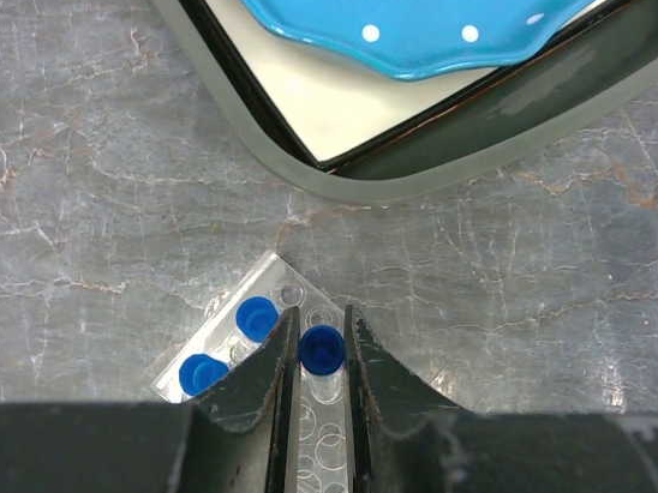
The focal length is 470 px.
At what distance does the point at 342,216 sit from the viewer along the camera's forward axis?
23.7 cm

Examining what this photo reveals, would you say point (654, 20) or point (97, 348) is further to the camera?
point (654, 20)

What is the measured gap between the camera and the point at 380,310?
23.2 centimetres

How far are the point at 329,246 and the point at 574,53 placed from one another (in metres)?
0.163

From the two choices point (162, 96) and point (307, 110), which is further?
point (162, 96)

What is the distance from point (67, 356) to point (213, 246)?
0.285 feet

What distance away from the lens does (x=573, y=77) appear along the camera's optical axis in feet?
0.800

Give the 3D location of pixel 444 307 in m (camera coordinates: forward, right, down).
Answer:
(0.233, 0.058, 0.031)

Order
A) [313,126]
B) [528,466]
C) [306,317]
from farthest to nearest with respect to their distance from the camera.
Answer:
[306,317] → [313,126] → [528,466]

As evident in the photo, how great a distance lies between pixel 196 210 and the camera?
0.769 ft

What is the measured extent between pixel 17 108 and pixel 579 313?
0.992ft

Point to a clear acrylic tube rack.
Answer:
(285, 288)

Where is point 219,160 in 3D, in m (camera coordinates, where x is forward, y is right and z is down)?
(0.238, -0.055, -0.043)

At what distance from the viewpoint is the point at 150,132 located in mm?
239

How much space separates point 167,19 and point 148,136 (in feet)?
0.237

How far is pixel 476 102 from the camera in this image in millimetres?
238

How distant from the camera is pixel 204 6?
214 mm

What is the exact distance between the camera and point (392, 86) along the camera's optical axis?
0.210m
